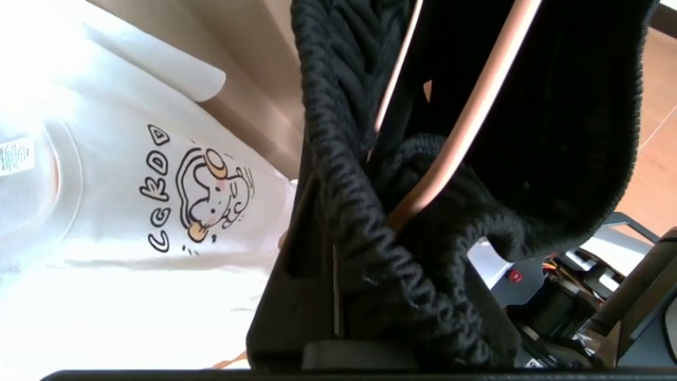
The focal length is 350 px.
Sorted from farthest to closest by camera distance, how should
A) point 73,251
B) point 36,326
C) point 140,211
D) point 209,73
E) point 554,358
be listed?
point 554,358
point 209,73
point 140,211
point 73,251
point 36,326

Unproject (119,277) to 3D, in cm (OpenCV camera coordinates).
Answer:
(-21.3, 8.4, 33.8)

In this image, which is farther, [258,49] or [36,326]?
[258,49]

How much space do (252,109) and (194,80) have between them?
0.770 ft

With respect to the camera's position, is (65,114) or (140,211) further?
(140,211)

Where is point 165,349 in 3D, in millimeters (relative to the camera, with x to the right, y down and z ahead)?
(-163, 152, 331)

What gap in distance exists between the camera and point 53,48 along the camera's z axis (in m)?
0.352

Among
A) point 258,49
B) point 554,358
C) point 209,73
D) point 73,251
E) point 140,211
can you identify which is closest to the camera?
point 73,251

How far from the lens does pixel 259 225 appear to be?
0.740m

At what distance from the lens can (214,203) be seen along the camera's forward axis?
0.547 m

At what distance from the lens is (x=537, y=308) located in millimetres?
927

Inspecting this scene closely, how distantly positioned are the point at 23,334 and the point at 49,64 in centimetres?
25.9

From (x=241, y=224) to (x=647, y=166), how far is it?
131.1 cm

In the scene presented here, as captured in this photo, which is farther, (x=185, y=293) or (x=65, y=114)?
(x=185, y=293)

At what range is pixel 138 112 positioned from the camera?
0.432 meters

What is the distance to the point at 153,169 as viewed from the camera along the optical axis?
1.426 feet

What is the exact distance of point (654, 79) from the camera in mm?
1181

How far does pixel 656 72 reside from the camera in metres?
1.188

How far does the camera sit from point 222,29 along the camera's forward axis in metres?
0.627

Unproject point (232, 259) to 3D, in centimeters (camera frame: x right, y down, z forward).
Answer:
(-17.5, 11.6, 59.1)

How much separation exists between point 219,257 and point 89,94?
301mm

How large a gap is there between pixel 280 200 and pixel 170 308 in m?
0.450

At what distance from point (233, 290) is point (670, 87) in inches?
60.60
